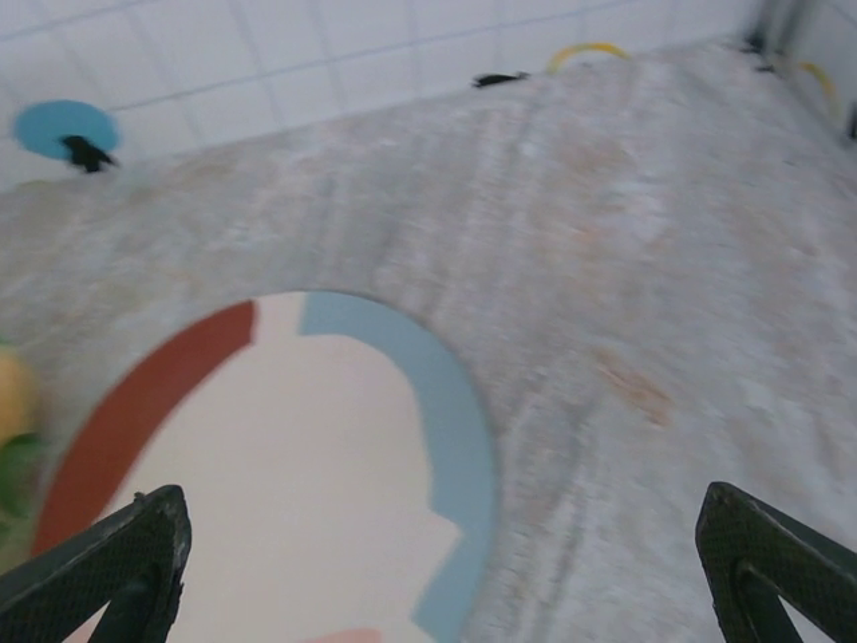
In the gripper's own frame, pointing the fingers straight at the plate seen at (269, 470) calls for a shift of 9 centimeters left and 13 centimeters down.
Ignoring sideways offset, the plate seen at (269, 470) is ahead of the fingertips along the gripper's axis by 15 centimeters.
